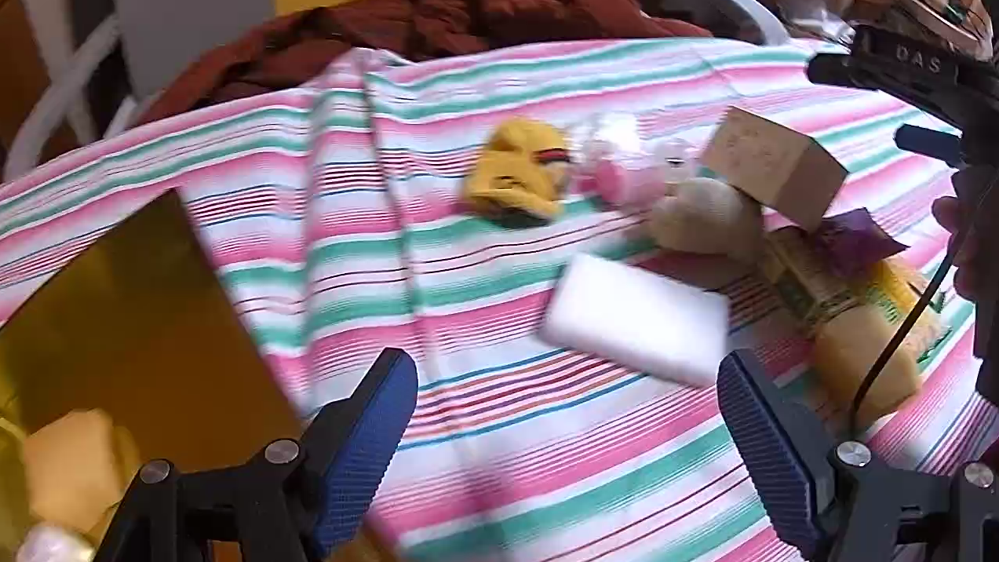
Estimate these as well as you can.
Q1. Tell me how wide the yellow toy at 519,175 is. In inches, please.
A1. ~2.3 inches.

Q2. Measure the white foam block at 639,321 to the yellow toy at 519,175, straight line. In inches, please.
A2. ~4.5 inches.

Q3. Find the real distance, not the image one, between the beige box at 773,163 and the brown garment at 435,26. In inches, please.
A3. ~23.2 inches.

